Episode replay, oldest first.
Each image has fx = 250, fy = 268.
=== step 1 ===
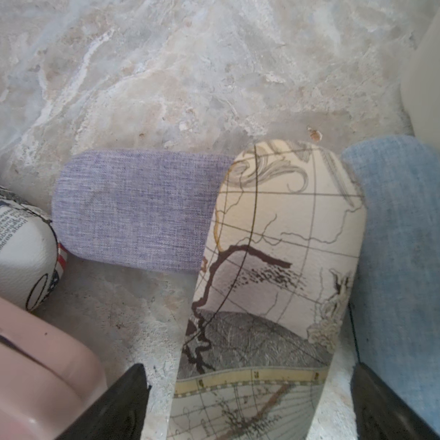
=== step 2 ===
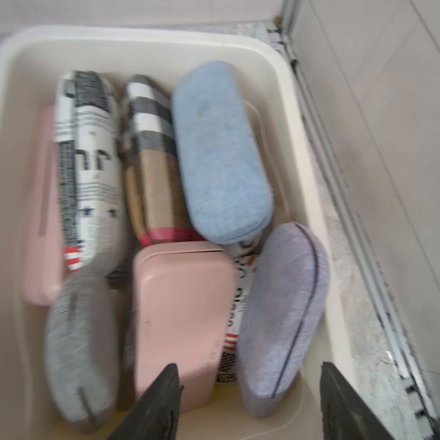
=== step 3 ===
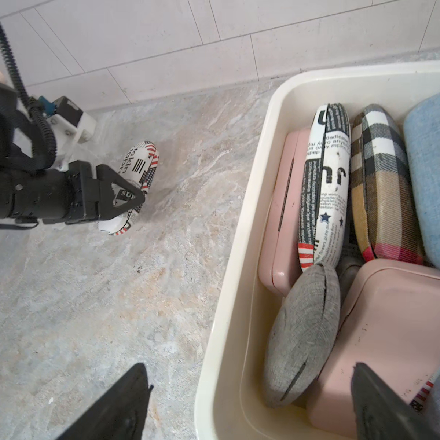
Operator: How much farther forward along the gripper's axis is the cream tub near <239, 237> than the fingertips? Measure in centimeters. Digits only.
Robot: 12.3
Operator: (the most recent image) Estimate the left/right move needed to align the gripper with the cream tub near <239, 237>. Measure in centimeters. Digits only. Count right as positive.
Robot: -0.7
